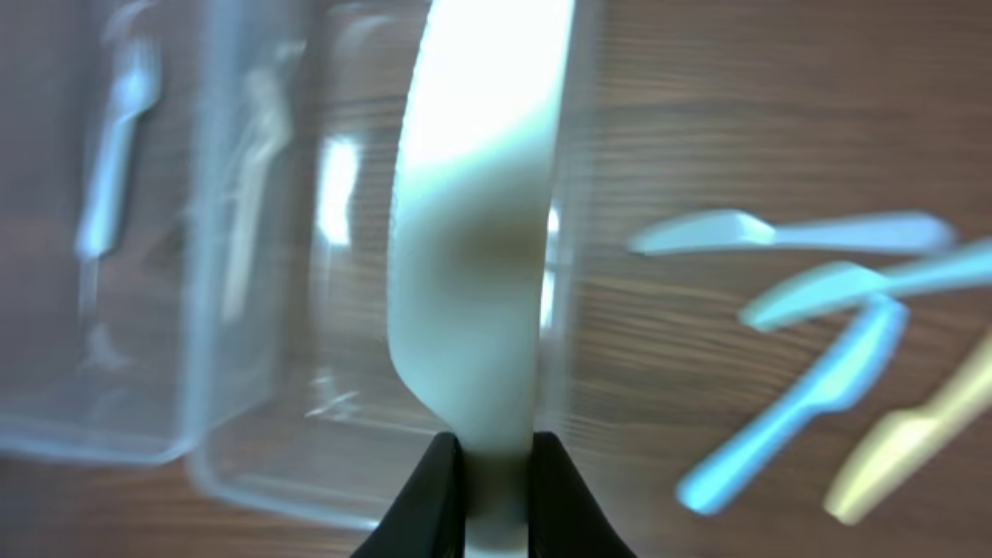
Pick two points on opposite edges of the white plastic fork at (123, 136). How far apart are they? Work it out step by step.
True span ≈ 16.7 cm
Edges: (97, 258), (145, 40)
Span in the image = √((145 - 97)² + (258 - 40)²) = 223 px
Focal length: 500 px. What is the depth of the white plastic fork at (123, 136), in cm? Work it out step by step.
Distance from the camera = focal length × true span / span in the image = 500 × 16.7 / 223 = 37.4 cm
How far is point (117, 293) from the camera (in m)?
0.38
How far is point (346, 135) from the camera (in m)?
0.35
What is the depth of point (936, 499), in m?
0.29
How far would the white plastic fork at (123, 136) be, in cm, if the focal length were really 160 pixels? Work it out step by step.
Distance from the camera = focal length × true span / span in the image = 160 × 16.7 / 223 = 12.0 cm
